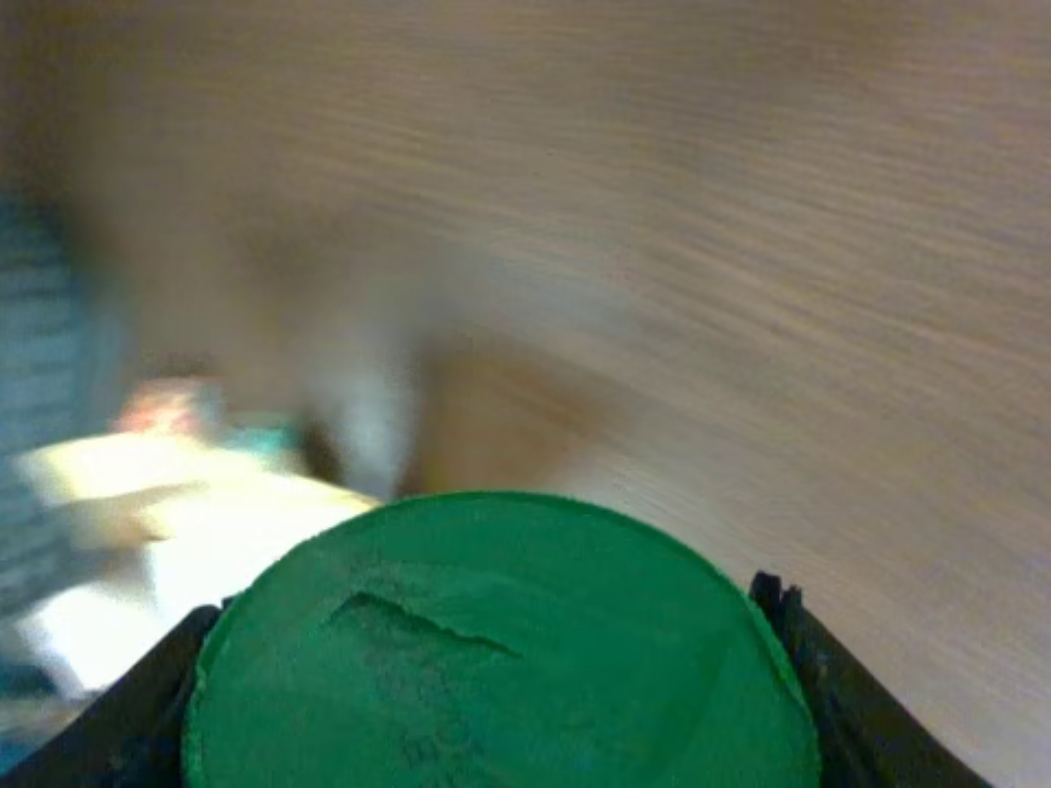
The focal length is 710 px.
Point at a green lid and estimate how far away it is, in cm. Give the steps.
Position in the image: (493, 638)
Endpoints: (209, 640), (774, 640)
Apparent span = 774 - 209 = 565 px
Physical span: about 5.9 cm
Depth = focal length * physical span / apparent span = 710 * 5.9 / 565 = 7.4 cm
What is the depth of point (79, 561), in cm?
64.5
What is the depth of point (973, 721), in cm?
18.5
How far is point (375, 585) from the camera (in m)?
0.079
